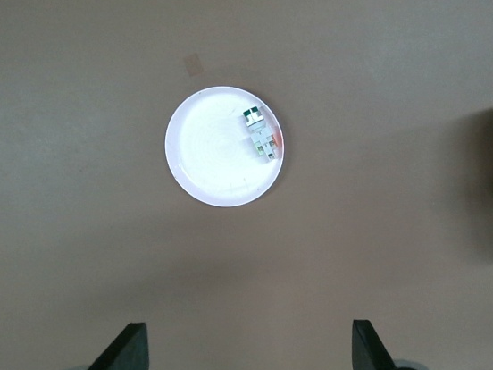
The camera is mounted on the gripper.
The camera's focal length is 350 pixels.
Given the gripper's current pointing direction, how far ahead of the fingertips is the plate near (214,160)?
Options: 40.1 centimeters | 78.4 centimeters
40.1 centimeters
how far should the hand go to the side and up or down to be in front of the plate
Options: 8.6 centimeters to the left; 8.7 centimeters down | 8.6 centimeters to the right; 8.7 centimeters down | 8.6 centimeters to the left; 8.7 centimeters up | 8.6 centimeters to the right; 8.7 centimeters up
8.6 centimeters to the left; 8.7 centimeters up
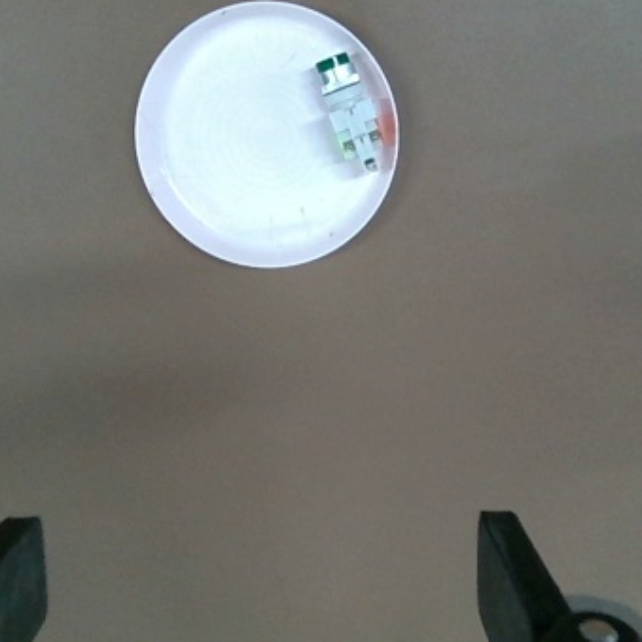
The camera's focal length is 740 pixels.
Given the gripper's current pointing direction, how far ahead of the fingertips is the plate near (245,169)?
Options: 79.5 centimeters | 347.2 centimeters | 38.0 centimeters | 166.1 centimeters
38.0 centimeters
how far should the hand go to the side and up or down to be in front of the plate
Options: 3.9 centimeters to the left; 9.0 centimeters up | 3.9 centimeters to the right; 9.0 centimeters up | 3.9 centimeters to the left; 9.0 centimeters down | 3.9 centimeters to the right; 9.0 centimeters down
3.9 centimeters to the left; 9.0 centimeters up
